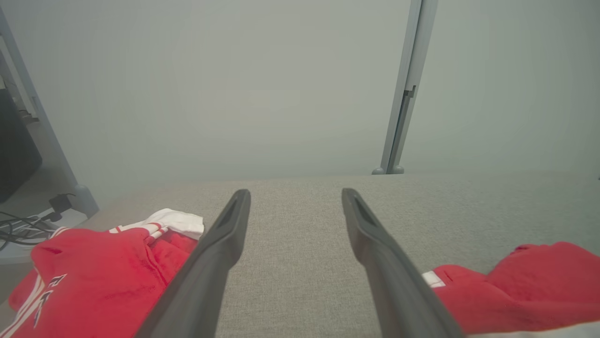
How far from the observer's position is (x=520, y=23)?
1.984 feet

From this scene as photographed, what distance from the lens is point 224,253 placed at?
7.6cm

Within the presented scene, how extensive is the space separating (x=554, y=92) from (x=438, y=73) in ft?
1.438

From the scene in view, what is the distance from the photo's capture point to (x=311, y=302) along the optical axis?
22.3 centimetres

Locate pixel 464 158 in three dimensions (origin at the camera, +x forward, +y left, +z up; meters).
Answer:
(0.806, -0.584, 0.074)

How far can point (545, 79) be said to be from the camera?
686mm

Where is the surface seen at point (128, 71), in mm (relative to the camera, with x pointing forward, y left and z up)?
(561, 433, 273)

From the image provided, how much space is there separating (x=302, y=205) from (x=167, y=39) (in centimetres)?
53.1

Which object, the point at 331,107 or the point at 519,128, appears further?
the point at 519,128

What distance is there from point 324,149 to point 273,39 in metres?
0.335

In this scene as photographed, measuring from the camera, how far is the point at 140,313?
168 millimetres

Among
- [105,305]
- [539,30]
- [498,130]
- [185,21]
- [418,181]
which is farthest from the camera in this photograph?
[498,130]

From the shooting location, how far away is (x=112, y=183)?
0.699 m

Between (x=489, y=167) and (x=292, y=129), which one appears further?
(x=489, y=167)

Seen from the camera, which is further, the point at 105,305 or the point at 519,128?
the point at 519,128

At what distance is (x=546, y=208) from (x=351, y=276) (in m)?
0.373

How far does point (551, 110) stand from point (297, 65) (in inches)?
34.42

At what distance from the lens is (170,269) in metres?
0.204

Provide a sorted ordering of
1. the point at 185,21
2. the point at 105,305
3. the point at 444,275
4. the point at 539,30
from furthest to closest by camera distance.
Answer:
the point at 539,30 > the point at 185,21 > the point at 444,275 > the point at 105,305

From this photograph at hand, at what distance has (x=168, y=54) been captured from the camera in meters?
0.557

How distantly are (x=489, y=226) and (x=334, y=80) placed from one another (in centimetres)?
49.8

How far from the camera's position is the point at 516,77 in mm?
678

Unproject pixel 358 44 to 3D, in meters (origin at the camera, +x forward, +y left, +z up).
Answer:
(0.598, -0.153, 0.356)
